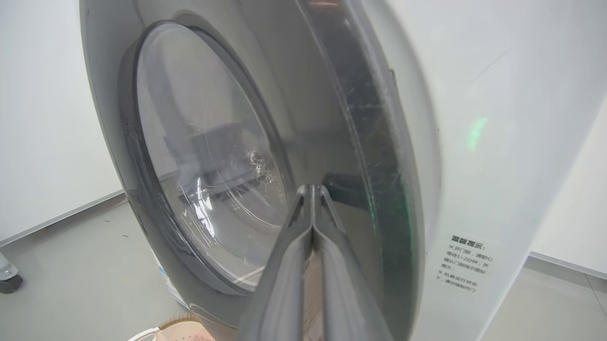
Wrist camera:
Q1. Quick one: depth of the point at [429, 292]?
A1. around 19.7 centimetres

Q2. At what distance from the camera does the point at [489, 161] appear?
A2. around 13.7 centimetres

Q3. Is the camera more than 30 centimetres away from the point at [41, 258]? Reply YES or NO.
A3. YES

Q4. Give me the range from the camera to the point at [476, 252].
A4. around 16.4 centimetres

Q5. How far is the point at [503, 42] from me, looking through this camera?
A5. around 11.6 centimetres

